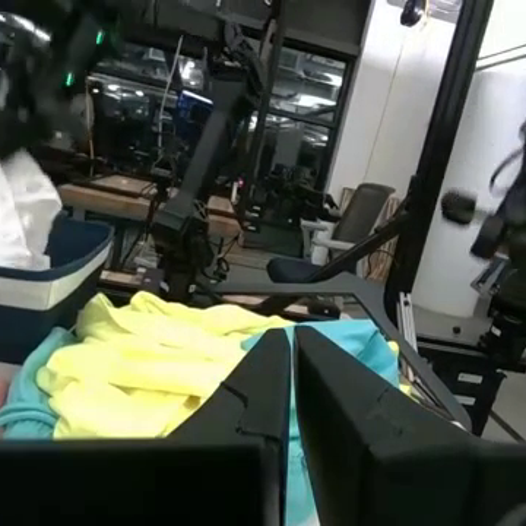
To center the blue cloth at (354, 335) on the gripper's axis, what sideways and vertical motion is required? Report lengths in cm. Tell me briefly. Move the gripper 8.8 cm right and 16.3 cm down.
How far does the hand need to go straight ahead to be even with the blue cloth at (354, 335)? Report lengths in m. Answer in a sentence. In the pointing direction, the distance still to close between the jaws and the blue cloth at (354, 335) is 0.314 m.
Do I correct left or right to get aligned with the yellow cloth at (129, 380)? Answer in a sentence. Relative to the end effector, the yellow cloth at (129, 380) falls on the left.
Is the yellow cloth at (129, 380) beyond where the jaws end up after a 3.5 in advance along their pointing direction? Yes
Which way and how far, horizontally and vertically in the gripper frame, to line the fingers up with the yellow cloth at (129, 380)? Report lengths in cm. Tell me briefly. It's 10.6 cm left and 15.1 cm down.
